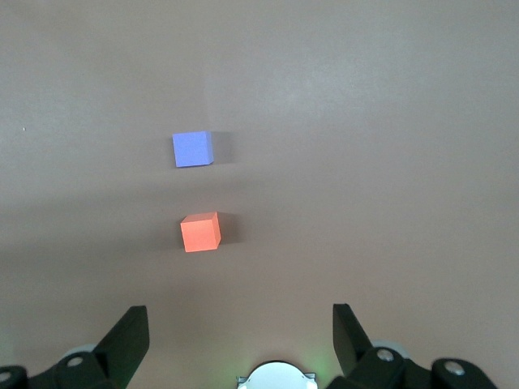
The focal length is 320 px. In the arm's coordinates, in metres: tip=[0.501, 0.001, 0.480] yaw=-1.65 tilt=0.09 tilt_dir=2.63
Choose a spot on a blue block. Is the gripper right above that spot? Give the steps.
Blue block: at (193, 146)
Going straight down, the gripper lands at: (262, 178)
Gap right in the image: about -0.123 m
Gap up in the image: about 0.068 m
Image right, in the arm's axes = (cos(yaw), sin(yaw)) = (cos(-1.65), sin(-1.65)) = (-0.079, -0.997)
Image up, in the arm's axes = (-sin(yaw), cos(yaw)) = (0.997, -0.079)
Move = gap right * image right + gap up * image up = -0.123 * (-0.079, -0.997) + 0.068 * (0.997, -0.079) = (0.078, 0.117) m
Goal = tip + move = (0.501, 0.001) + (0.078, 0.117) = (0.579, 0.118) m
Length of the move = sqrt(0.078^2 + 0.117^2) = 0.141 m
Lined up (within 0.02 m)? 0.141 >= 0.02, so no
